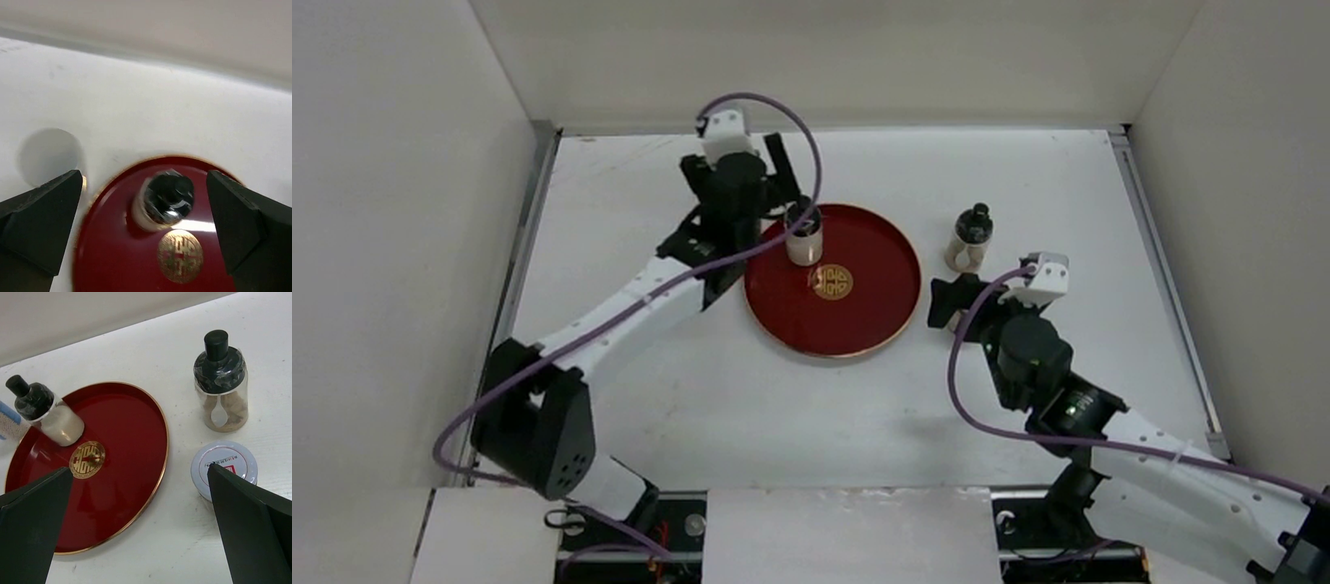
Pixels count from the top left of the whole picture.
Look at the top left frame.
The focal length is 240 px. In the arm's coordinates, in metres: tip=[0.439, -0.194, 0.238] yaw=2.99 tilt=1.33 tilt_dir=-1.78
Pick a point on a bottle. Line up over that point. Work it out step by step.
Bottle: at (164, 198)
Spot straight below the gripper: (111, 224)
Gap right in the image: about 0.046 m
Gap up in the image: about 0.013 m
Image right, in the arm's axes = (cos(yaw), sin(yaw)) = (cos(2.99), sin(2.99)) = (-0.989, 0.151)
Image up, in the arm's axes = (-sin(yaw), cos(yaw)) = (-0.151, -0.989)
Move = gap right * image right + gap up * image up = 0.046 * (-0.989, 0.151) + 0.013 * (-0.151, -0.989) = (-0.047, -0.006) m
Target = tip + move = (0.439, -0.194) + (-0.047, -0.006) = (0.392, -0.200) m
Distance to move = sqrt((-0.047)^2 + (-0.006)^2) = 0.047 m
Lined up before moving (within 0.02 m)? 0.047 >= 0.02, so no
